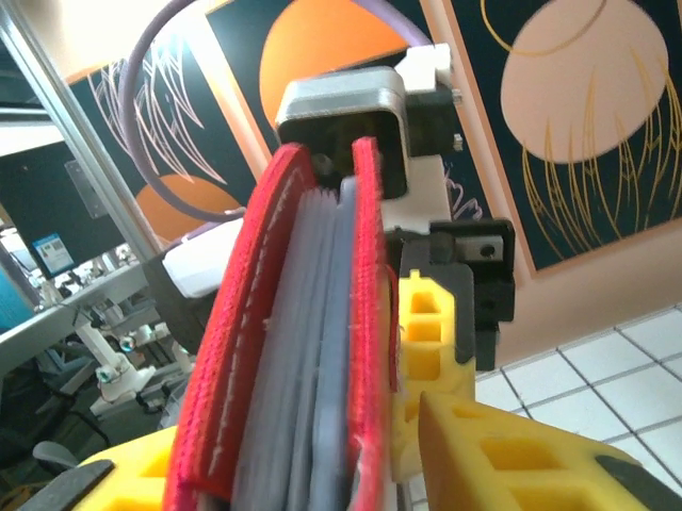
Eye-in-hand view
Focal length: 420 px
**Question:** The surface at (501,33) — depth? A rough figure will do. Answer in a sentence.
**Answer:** The distance from the camera to the surface at (501,33) is 64 centimetres.

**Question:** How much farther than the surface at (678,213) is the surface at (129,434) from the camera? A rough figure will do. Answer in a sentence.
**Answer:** Relative to the surface at (678,213), the surface at (129,434) is further back by 207 centimetres.

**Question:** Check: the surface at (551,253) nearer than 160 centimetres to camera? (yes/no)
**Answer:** yes

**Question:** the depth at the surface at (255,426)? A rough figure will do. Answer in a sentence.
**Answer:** The image puts the surface at (255,426) at a depth of 6 centimetres.

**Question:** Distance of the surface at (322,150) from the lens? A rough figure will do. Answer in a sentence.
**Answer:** From where the picture was taken, the surface at (322,150) is about 15 centimetres away.

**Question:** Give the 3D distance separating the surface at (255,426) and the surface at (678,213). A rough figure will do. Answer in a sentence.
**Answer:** The estimated distance from the surface at (678,213) to the surface at (255,426) is 90 centimetres.

